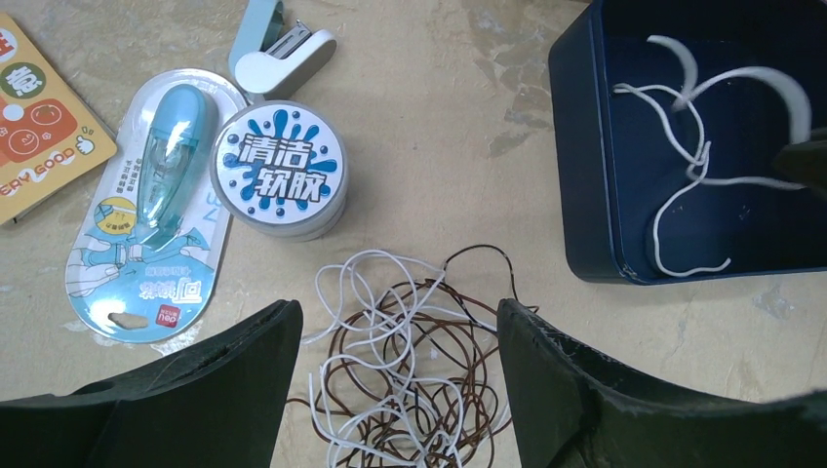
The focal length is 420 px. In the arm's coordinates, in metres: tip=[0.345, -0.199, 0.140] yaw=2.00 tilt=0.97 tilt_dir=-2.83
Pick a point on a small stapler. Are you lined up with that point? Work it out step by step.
Small stapler: pixel (277, 50)
Spot straight below the gripper: (373, 302)
Offset right in the image ≈ -0.063 m
Offset up in the image ≈ 0.151 m
Image right, in the arm's axes = (cos(yaw), sin(yaw)) = (cos(2.00), sin(2.00)) = (-0.416, 0.909)
Image up, in the arm's axes = (-sin(yaw), cos(yaw)) = (-0.909, -0.416)
Move = offset right × image right + offset up × image up = -0.063 × (-0.416, 0.909) + 0.151 × (-0.909, -0.416) = (-0.111, -0.120) m
New position = tip + move = (0.345, -0.199) + (-0.111, -0.120) = (0.234, -0.319) m
Length of the move = √((-0.111)² + (-0.120)²) = 0.163 m
Lined up (within 0.02 m)? 0.163 ≥ 0.02, so no
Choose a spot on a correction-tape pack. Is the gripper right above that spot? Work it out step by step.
Correction-tape pack: pixel (147, 215)
Spot straight below the gripper: (373, 302)
Offset right in the image ≈ -0.130 m
Offset up in the image ≈ 0.048 m
Image right, in the arm's axes = (cos(yaw), sin(yaw)) = (cos(2.00), sin(2.00)) = (-0.416, 0.909)
Image up, in the arm's axes = (-sin(yaw), cos(yaw)) = (-0.909, -0.416)
Move = offset right × image right + offset up × image up = -0.130 × (-0.416, 0.909) + 0.048 × (-0.909, -0.416) = (0.010, -0.138) m
New position = tip + move = (0.345, -0.199) + (0.010, -0.138) = (0.355, -0.337) m
Length of the move = √(0.010² + (-0.138)²) = 0.138 m
Lined up (within 0.02 m)? 0.138 ≥ 0.02, so no
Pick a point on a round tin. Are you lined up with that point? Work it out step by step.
Round tin: pixel (277, 166)
Spot straight below the gripper: (373, 302)
Offset right in the image ≈ -0.051 m
Offset up in the image ≈ 0.065 m
Image right, in the arm's axes = (cos(yaw), sin(yaw)) = (cos(2.00), sin(2.00)) = (-0.416, 0.909)
Image up, in the arm's axes = (-sin(yaw), cos(yaw)) = (-0.909, -0.416)
Move = offset right × image right + offset up × image up = -0.051 × (-0.416, 0.909) + 0.065 × (-0.909, -0.416) = (-0.038, -0.073) m
New position = tip + move = (0.345, -0.199) + (-0.038, -0.073) = (0.307, -0.272) m
Length of the move = √((-0.038)² + (-0.073)²) = 0.082 m
Lined up (within 0.02 m)? 0.082 ≥ 0.02, so no
